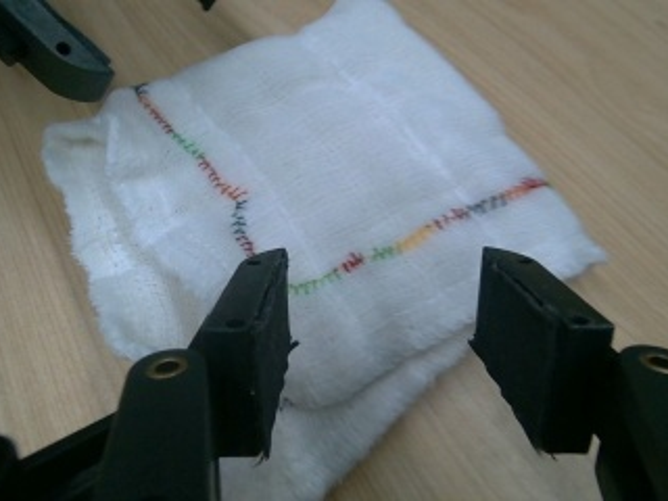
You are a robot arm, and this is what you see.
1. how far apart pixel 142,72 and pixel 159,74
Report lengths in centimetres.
About 0.7cm.
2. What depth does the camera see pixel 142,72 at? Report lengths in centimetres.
About 19.6cm.
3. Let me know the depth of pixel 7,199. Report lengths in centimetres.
About 16.1cm.
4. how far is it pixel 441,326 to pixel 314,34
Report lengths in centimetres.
About 10.9cm.
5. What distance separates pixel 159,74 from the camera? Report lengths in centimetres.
About 19.6cm.
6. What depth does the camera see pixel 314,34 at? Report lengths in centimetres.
About 16.0cm.
